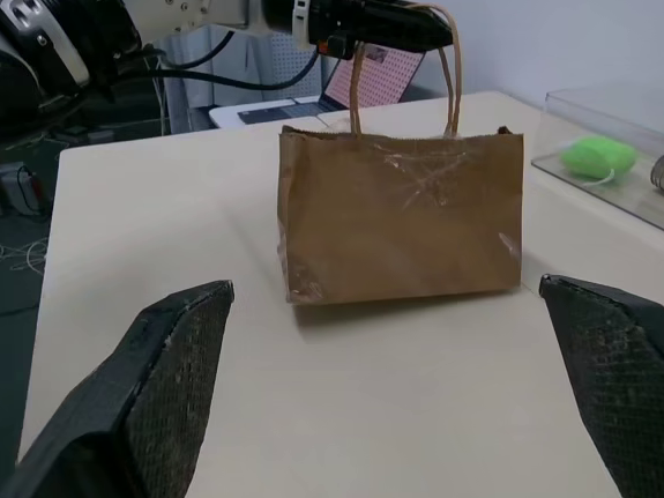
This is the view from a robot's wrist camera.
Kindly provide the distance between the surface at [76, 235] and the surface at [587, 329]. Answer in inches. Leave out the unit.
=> 19.4
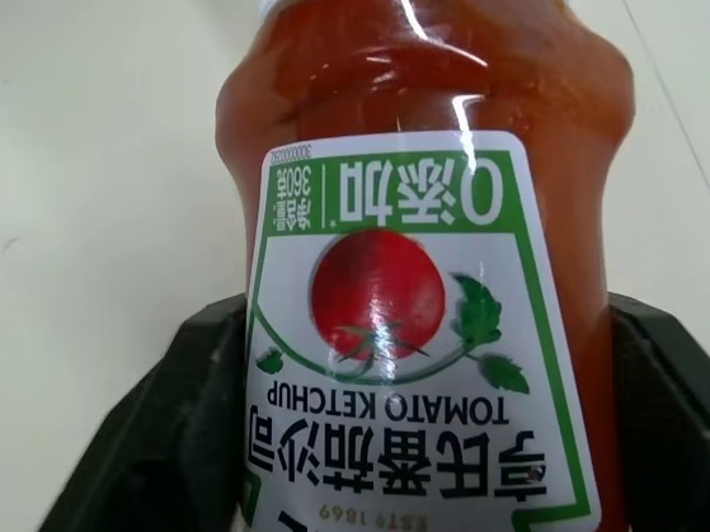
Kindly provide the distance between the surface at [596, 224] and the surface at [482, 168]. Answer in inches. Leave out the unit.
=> 0.8
